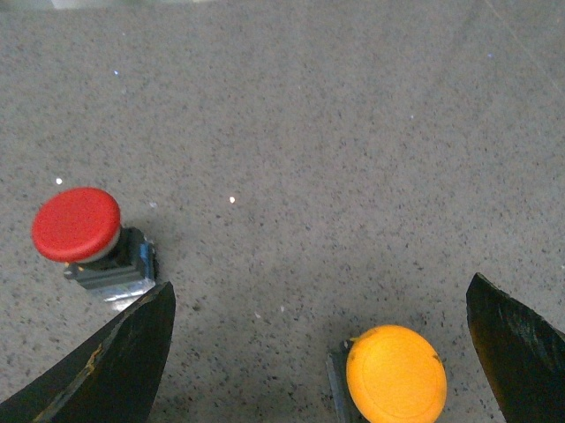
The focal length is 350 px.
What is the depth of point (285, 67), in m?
0.342
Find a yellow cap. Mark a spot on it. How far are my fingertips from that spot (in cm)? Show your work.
Where the fingertips would meet: at (317, 280), depth ≈ 10.2 cm
Yellow cap: at (395, 374), depth ≈ 11.9 cm
Forward = object depth - fingertip depth = 11.9 - 10.2 = 1.7 cm
Right of the fingertips ≈ 2.8 cm
Down from the fingertips ≈ 3.6 cm
Straight-line distance = √(forward² + right² + down²) = √(1.7² + 2.8² + 3.6²) = 4.9 cm
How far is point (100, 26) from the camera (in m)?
0.364
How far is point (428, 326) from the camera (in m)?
0.212
